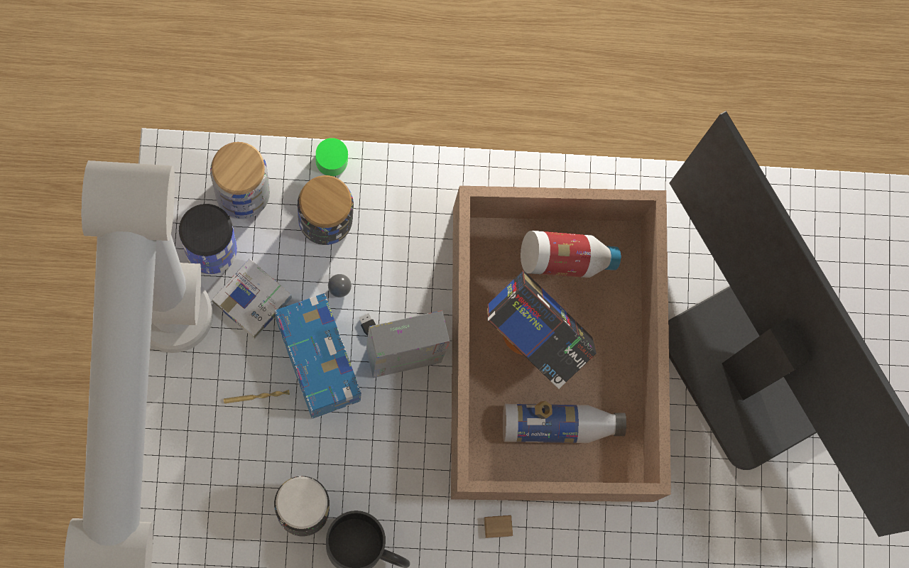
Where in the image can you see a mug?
(358, 542)

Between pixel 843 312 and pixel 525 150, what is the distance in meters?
1.45

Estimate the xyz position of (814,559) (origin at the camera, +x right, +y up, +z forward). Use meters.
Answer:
(0.459, -0.351, 2.405)

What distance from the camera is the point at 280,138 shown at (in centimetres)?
246.3

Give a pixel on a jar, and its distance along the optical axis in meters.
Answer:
(240, 179), 2.306 meters

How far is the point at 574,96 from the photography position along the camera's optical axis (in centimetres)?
343.3

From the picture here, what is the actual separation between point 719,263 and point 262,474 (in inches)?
24.82

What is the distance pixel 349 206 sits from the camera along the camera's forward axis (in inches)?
92.24

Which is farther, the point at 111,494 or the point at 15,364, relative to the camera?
the point at 15,364

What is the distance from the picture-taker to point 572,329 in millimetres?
2288

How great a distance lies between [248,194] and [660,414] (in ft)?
1.88

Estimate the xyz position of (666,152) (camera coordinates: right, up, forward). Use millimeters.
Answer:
(386, 240, 3425)

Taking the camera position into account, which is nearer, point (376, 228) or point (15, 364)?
point (376, 228)

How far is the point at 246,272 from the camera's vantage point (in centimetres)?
240.0

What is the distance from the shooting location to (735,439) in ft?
7.93

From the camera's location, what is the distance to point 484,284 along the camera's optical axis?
8.009 feet

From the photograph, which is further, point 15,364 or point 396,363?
point 15,364

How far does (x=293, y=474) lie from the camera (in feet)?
7.81

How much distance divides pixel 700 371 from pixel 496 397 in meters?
0.27
